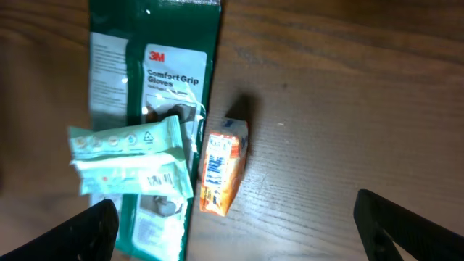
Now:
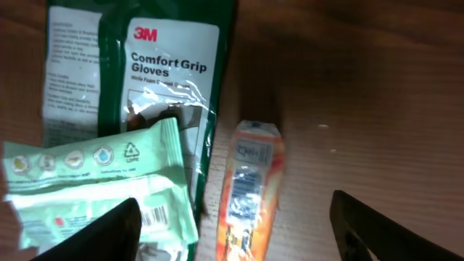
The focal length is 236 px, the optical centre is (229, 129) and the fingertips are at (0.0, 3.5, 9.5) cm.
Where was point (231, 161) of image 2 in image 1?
[207, 148]
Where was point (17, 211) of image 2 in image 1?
[79, 171]
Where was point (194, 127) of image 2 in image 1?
[191, 121]
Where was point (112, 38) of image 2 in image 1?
[134, 58]
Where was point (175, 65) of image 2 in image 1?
[177, 79]
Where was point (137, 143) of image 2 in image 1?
[152, 132]
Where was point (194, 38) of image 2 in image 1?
[189, 61]
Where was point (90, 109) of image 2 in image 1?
[121, 105]
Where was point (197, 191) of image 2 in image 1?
[193, 164]
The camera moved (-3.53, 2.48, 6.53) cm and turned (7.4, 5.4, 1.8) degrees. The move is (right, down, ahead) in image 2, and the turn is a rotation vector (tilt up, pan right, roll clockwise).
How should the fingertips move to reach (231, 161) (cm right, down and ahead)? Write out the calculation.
In image 1: (207, 148)
Lens distortion: small
Without the rotation = (207, 148) rotated by (-7.4, -5.4, -1.8) degrees = (185, 181)
Disparity in x = 185 - 231 = -46 px
Pixels from centre = 185 - 229 = -44 px
Depth = (focal length · move right - pixels from centre · move ahead) / disparity = (236 · (-3.53) - (-44) · 6.53) / (-46) = (-833.08 - (-287.32)) / (-46) = -545.76 / (-46) = 11.9 cm
Right of the camera = (x - centre x) · depth / focal length = (231 - 229) · 11.9 / 236 = 0.1 cm
Down from the camera = (y - centre y) · depth / focal length = (161 - 129) · 11.9 / 236 = 1.6 cm
From the fingertips = (right, down, depth) - fingertips = (0.1, 1.6, 11.9) - (0.0, 3.5, 9.5) = (0.1, -1.9, 2.4) cm
Would the fingertips close on that exact spot? no
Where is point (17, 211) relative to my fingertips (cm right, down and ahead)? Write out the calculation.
In image 1: (79, 171)
Lens distortion: small
Without the rotation = (79, 171) rotated by (-7.4, -5.4, -1.8) degrees = (42, 213)
Disparity in x = 42 - 17 = 25 px
Pixels from centre = 42 - 229 = -187 px
Depth = (focal length · move right - pixels from centre · move ahead) / disparity = (236 · (-3.53) - (-187) · 6.53) / 25 = (-833.08 - (-1221.11)) / 25 = 388.03 / 25 = 15.5 cm
Right of the camera ≈ -14.1 cm
Down from the camera ≈ 5.5 cm
From the fingertips = (right, down, depth) - fingertips = (-14.1, 5.5, 15.5) - (0.0, 3.5, 9.5) = (-14.1, 2.0, 6.0) cm
Would the fingertips close on that exact spot? no
